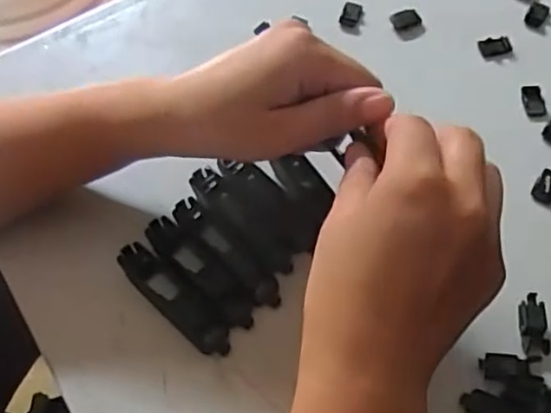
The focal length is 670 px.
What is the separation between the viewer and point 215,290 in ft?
1.13

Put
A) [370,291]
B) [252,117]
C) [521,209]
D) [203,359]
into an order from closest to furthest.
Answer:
[370,291] < [252,117] < [203,359] < [521,209]

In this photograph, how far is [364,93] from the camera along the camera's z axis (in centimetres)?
30.6

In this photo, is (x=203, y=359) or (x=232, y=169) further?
(x=232, y=169)

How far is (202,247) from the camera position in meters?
0.36

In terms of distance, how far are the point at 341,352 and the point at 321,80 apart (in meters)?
0.12

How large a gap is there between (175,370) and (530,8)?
331mm

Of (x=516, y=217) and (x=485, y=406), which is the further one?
(x=516, y=217)

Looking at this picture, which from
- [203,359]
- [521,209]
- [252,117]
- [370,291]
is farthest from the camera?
[521,209]

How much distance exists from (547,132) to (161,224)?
235 millimetres

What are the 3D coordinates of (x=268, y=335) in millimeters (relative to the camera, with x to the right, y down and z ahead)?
(-4, 66, 344)

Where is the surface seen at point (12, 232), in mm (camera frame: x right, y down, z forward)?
(-147, 15, 372)

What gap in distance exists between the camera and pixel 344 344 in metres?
0.25

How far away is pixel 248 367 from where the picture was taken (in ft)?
1.10

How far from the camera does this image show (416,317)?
24.8 centimetres

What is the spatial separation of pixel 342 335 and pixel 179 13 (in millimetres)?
278

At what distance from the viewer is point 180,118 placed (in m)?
0.32

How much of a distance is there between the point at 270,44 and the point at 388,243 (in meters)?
0.12

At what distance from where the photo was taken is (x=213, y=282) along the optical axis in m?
0.34

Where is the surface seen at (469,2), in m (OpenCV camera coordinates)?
(0.131, -0.139, 0.453)

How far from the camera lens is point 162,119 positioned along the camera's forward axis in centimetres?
31.8

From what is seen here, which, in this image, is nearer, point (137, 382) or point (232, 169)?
point (137, 382)

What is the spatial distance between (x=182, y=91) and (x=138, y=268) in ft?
0.32
